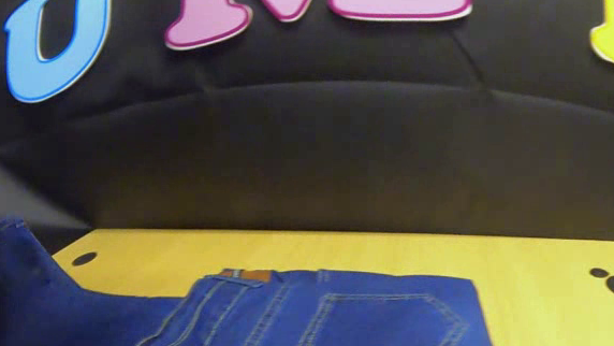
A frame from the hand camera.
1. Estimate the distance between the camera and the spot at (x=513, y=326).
approx. 248 millimetres
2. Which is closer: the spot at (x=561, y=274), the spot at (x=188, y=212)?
the spot at (x=561, y=274)
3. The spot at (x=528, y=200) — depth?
approx. 391 millimetres
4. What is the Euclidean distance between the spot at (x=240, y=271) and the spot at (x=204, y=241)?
approx. 173 millimetres
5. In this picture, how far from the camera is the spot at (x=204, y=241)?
approx. 530 millimetres
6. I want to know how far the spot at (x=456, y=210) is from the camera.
approx. 431 millimetres
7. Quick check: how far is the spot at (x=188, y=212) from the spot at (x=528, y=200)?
approx. 526 millimetres
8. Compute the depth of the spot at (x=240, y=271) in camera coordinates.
approx. 382 millimetres
